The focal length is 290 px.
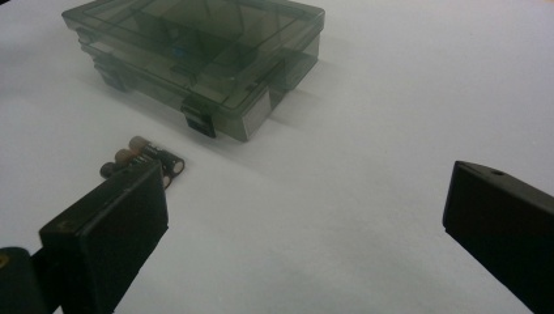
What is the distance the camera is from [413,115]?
234mm

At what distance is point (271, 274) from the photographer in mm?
173

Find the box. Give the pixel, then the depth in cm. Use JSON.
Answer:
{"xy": [196, 59], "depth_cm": 19.3}

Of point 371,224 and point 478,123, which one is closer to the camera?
point 371,224

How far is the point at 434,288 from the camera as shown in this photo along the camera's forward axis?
16.1 centimetres

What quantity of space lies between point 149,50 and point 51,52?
0.733 ft

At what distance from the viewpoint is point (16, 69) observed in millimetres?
321

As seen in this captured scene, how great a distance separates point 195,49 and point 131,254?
0.234m

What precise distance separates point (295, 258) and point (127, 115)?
0.202 meters

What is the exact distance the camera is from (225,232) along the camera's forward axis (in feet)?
0.626

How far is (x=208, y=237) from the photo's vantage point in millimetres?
190

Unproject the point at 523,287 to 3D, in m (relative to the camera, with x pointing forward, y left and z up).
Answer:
(0.069, -0.060, -0.032)

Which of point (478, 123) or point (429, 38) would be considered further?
point (429, 38)

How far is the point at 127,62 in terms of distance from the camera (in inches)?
9.41

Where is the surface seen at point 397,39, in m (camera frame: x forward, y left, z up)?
(0.292, -0.126, 0.121)

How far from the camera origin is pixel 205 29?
0.272 m

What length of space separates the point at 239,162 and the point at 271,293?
0.097m

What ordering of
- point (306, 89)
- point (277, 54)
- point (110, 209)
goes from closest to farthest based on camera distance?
point (110, 209)
point (277, 54)
point (306, 89)
